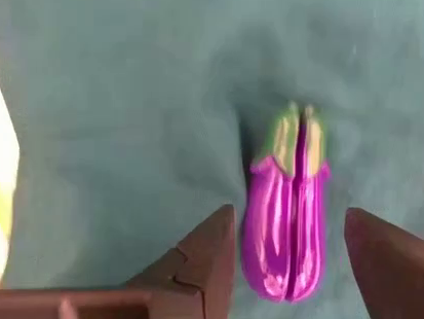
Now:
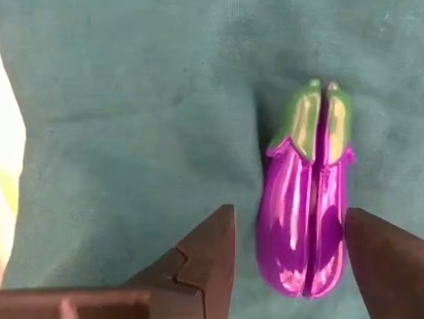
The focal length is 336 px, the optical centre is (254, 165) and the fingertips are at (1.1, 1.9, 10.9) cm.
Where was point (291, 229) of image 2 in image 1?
[273, 237]
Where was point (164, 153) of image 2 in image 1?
[155, 169]
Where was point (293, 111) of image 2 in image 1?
[274, 131]
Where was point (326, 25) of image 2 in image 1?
[303, 56]
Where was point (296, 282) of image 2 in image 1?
[278, 287]
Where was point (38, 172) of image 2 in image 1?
[32, 186]
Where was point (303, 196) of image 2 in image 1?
[284, 207]
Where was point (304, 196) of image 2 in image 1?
[285, 207]
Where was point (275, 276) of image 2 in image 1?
[259, 282]
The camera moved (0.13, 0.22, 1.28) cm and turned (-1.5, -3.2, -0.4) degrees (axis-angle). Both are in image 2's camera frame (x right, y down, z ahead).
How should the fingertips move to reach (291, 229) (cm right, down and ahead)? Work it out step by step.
In image 1: (273, 237)
Lens distortion: small
With the camera's turn undone = (273, 237) rotated by (1.5, 3.2, 0.4) degrees = (291, 228)
Disparity in y = 228 − 229 = -1 px, too small to triangulate
Depth ≈ 11.3 cm
Right of the camera = (x − centre x) × depth ÷ focal length = (291 − 254) × 11.3 ÷ 336 = 1.2 cm
Down from the camera = (y − centre y) × depth ÷ focal length = (229 − 165) × 11.3 ÷ 336 = 2.2 cm
From the fingertips = (right, down, depth) − fingertips = (1.2, 2.2, 11.3) − (1.1, 1.9, 10.9) = (0.1, 0.3, 0.4) cm
Between the fingers? yes
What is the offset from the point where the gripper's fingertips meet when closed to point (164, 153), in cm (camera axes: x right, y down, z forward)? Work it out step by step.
In image 1: (155, 169)
Lens distortion: small
With the camera's turn undone = (155, 169) rotated by (1.5, 3.2, 0.4) degrees = (175, 160)
Disparity in x = 175 − 164 = 11 px
Pixels from centre = 175 − 254 = -79 px
Depth = (focal length × move right − pixels from centre × move ahead) ÷ disparity = (336 × 0.13 − (-79) × 1.28) ÷ 11 = (43.68 − (-101.12)) ÷ 11 = 144.8 ÷ 11 = 13.2 cm
Right of the camera = (x − centre x) × depth ÷ focal length = (164 − 254) × 13.2 ÷ 336 = -3.5 cm
Down from the camera = (y − centre y) × depth ÷ focal length = (153 − 165) × 13.2 ÷ 336 = -0.5 cm
From the fingertips = (right, down, depth) − fingertips = (-3.5, -0.5, 13.2) − (1.1, 1.9, 10.9) = (-4.6, -2.4, 2.3) cm
Between the fingers? no
